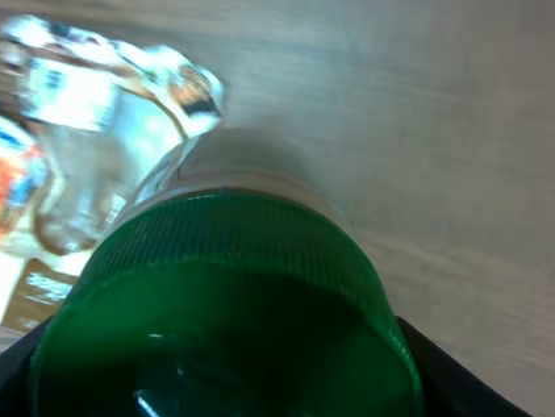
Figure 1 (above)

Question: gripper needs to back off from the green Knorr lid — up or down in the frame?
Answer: down

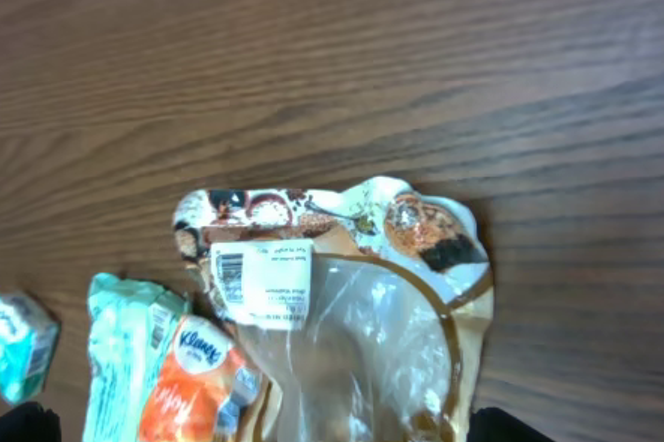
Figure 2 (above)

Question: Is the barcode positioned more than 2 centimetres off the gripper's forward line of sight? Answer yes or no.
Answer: yes

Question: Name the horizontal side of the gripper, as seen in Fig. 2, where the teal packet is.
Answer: left

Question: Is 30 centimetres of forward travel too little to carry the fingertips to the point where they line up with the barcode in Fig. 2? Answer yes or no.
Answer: no

